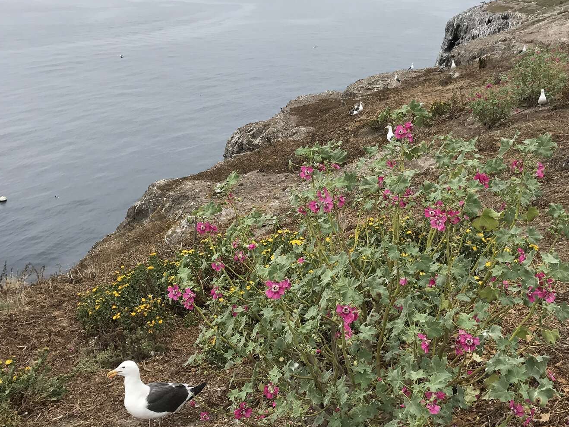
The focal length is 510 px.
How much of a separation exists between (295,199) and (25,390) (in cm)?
432

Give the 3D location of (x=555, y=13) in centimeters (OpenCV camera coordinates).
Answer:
(1875, -1391, 3334)

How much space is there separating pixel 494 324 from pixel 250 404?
2.22 metres

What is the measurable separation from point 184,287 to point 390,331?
60.9 inches

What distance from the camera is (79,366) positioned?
6634 mm

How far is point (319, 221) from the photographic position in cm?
397

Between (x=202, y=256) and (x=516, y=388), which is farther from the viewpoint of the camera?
(x=202, y=256)

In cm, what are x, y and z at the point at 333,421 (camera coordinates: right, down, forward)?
(31, 130, 321)

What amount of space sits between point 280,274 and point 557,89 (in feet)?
38.6

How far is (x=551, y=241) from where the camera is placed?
5938mm

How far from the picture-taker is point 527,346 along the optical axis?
13.5 feet

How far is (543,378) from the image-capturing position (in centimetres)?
253

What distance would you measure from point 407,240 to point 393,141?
1.36 m

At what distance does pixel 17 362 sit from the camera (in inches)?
277

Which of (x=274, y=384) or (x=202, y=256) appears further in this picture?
(x=202, y=256)

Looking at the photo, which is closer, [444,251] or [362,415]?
[362,415]

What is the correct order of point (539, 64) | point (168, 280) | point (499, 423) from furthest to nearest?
point (539, 64) > point (168, 280) > point (499, 423)

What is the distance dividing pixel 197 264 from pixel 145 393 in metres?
1.54

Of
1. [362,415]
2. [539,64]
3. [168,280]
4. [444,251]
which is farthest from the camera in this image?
[539,64]

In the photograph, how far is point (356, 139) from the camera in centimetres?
1535

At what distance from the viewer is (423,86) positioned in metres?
20.4

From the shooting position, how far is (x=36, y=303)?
8.96m

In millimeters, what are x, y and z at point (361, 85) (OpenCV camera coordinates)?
(3926, -6517, 25656)
